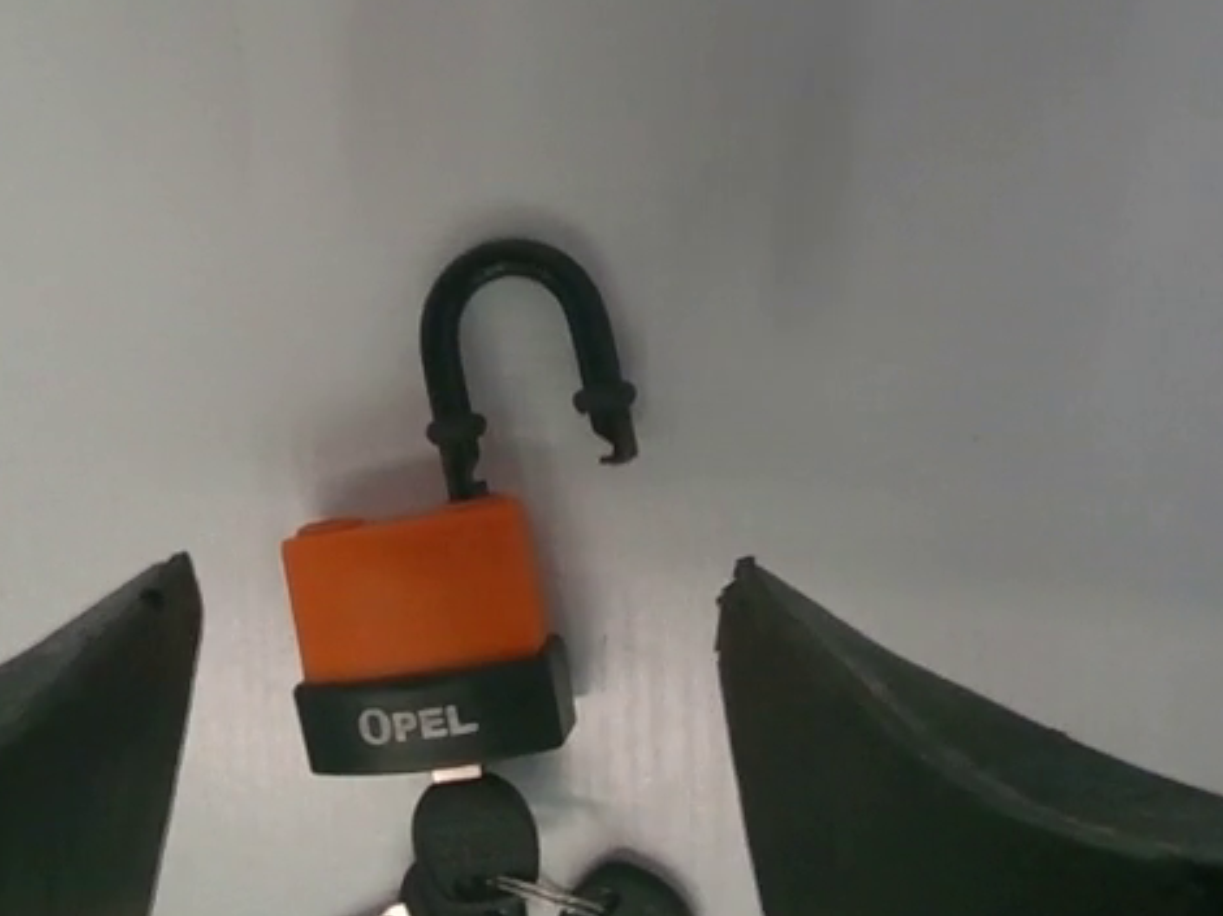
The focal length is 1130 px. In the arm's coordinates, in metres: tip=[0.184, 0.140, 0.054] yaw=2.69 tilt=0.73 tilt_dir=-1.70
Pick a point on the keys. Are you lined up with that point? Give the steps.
Keys: pixel (506, 909)
Going straight down, the gripper lands at: (518, 515)
Error right in the image ≈ -0.002 m
Error up in the image ≈ -0.076 m
Image right, in the arm's axes = (cos(yaw), sin(yaw)) = (cos(2.69), sin(2.69)) = (-0.900, 0.436)
Image up, in the arm's axes = (-sin(yaw), cos(yaw)) = (-0.436, -0.900)
Move = error right * image right + error up * image up = -0.002 * (-0.900, 0.436) + (-0.076) * (-0.436, -0.900) = (0.035, 0.068) m
New position = tip + move = (0.184, 0.140) + (0.035, 0.068) = (0.219, 0.208) m
Length of the move = sqrt(0.035^2 + 0.068^2) = 0.076 m
Lined up (within 0.02 m)? 0.076 >= 0.02, so no
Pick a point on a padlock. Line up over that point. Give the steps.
Padlock: pixel (428, 610)
Going straight down, the gripper lands at: (518, 515)
Error right in the image ≈ -0.013 m
Error up in the image ≈ -0.016 m
Image right, in the arm's axes = (cos(yaw), sin(yaw)) = (cos(2.69), sin(2.69)) = (-0.900, 0.436)
Image up, in the arm's axes = (-sin(yaw), cos(yaw)) = (-0.436, -0.900)
Move = error right * image right + error up * image up = -0.013 * (-0.900, 0.436) + (-0.016) * (-0.436, -0.900) = (0.019, 0.009) m
New position = tip + move = (0.184, 0.140) + (0.019, 0.009) = (0.203, 0.149) m
Length of the move = sqrt(0.019^2 + 0.009^2) = 0.021 m
Lined up before moving (within 0.02 m)? 0.021 >= 0.02, so no
